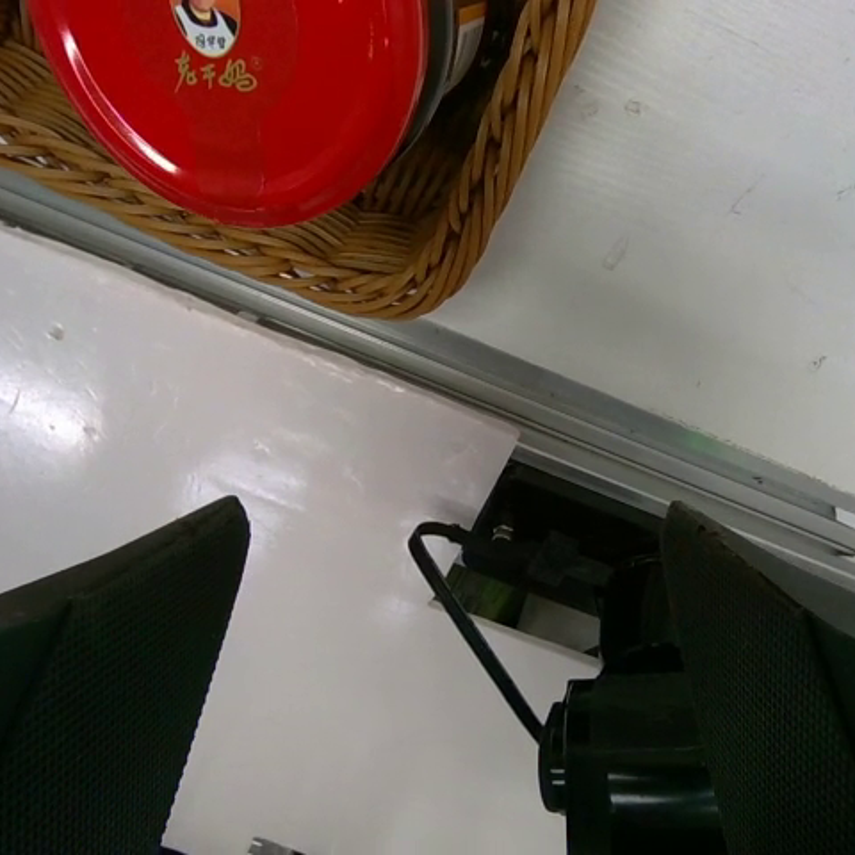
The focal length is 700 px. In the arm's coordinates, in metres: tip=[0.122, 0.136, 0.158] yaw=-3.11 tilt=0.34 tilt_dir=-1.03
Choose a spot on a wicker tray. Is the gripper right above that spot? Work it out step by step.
Wicker tray: pixel (396, 250)
Going straight down, the gripper lands at: (533, 268)
Error right in the picture ≈ -0.042 m
Error up in the picture ≈ 0.018 m
Picture right, in the arm's axes = (cos(yaw), sin(yaw)) = (cos(-3.11), sin(-3.11)) = (-1.000, -0.032)
Picture up, in the arm's axes = (-sin(yaw), cos(yaw)) = (0.032, -1.000)
Move = error right × picture right + error up × picture up = -0.042 × (-1.000, -0.032) + 0.018 × (0.032, -1.000) = (0.043, -0.017) m
New position = tip + move = (0.122, 0.136) + (0.043, -0.017) = (0.165, 0.119) m
Distance to move = √(0.043² + (-0.017)²) = 0.046 m
Lined up (within 0.02 m)? 0.046 ≥ 0.02, so no
